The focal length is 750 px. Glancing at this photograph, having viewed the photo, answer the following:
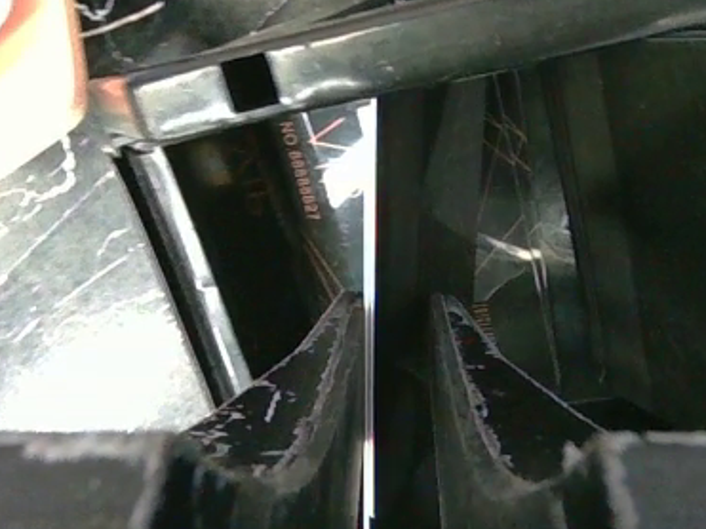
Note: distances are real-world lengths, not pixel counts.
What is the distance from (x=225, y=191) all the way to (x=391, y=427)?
2.34 inches

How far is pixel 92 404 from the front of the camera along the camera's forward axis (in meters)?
0.231

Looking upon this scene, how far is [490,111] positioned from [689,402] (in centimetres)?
7.8

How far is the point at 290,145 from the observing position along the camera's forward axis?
0.581 ft

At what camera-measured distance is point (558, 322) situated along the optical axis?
18.3cm

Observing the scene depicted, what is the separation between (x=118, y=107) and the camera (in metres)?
0.105

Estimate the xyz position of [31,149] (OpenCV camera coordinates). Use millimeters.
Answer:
(-59, -22, 141)

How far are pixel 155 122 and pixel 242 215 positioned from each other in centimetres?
6.4

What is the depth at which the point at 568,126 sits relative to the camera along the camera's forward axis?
0.161 m

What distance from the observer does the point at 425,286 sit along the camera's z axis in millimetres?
152

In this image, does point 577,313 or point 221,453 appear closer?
point 221,453

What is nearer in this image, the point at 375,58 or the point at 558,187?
the point at 375,58

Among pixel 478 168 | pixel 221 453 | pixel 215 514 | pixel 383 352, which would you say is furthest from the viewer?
pixel 478 168

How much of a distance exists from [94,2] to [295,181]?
2.51 inches

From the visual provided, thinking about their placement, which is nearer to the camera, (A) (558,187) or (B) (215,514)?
(B) (215,514)

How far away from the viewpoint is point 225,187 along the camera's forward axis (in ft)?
0.521

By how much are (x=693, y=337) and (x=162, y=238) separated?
4.41 inches

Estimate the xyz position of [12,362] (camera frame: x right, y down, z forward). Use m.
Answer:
(-0.101, 0.029, 0.231)

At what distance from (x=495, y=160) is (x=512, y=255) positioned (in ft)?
0.080

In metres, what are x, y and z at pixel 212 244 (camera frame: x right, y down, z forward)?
(-0.028, -0.004, 0.152)

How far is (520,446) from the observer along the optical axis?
7.6cm

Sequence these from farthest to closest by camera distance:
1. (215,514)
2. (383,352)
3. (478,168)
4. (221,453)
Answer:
(478,168), (383,352), (221,453), (215,514)

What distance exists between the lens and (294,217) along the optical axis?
0.606ft
